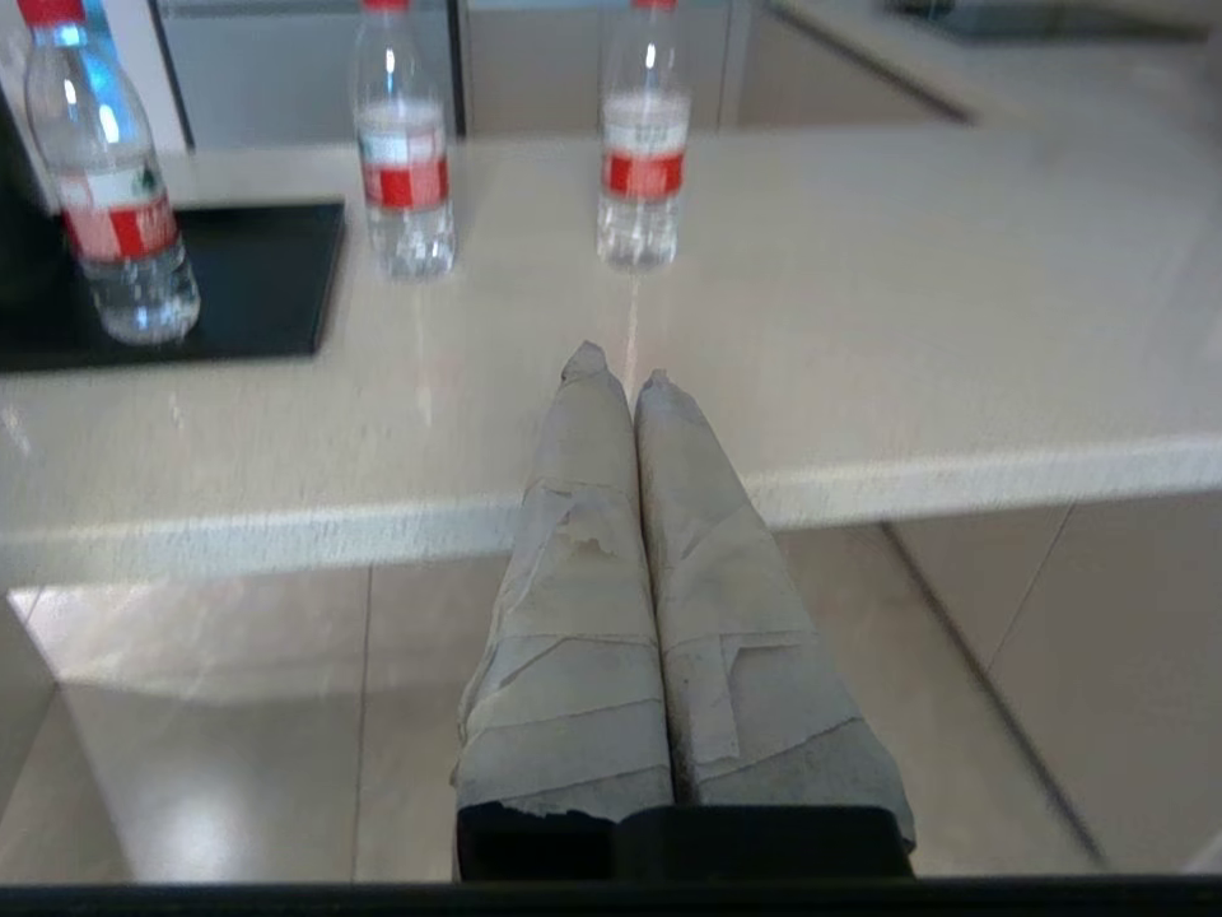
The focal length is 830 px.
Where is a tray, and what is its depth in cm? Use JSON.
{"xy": [265, 250], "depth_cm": 66.6}
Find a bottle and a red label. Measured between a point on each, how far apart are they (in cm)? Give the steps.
Bottle: pixel (89, 125), depth ≈ 46.8 cm
Red label: pixel (643, 180), depth ≈ 60.0 cm
Gap in the image plane ≈ 33.1 cm
Depth gap = 60.0 − 46.8 = 13.2 cm
Distance = √(gap in the image plane² + depth gap²) = √(33.1² + 13.2²) = 35.6 cm
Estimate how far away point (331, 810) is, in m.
1.18
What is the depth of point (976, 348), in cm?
55.9
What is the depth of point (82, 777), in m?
1.21
